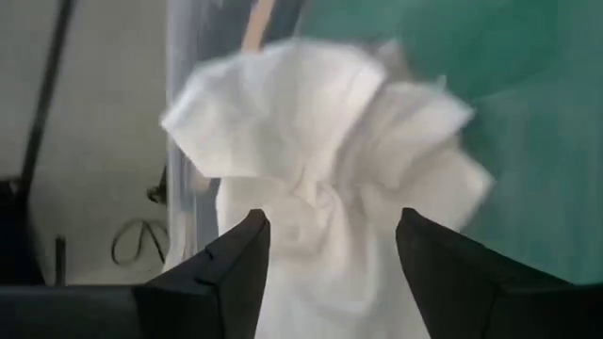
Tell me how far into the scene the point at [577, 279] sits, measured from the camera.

23.8 cm

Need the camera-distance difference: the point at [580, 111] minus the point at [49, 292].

20.5 cm

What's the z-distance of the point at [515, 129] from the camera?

25.1 cm

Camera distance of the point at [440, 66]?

25.8 cm

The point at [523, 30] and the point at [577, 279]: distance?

20.3 cm

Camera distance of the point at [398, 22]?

26.3 cm

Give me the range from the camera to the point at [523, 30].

24.5 cm

